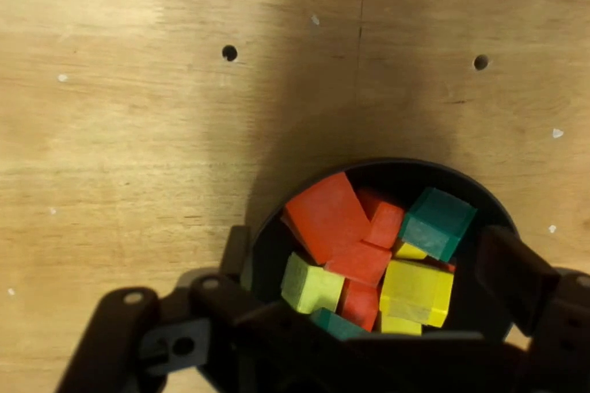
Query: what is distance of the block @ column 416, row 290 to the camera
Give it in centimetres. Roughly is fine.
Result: 27 cm.
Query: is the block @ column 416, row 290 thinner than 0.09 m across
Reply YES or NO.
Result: YES.
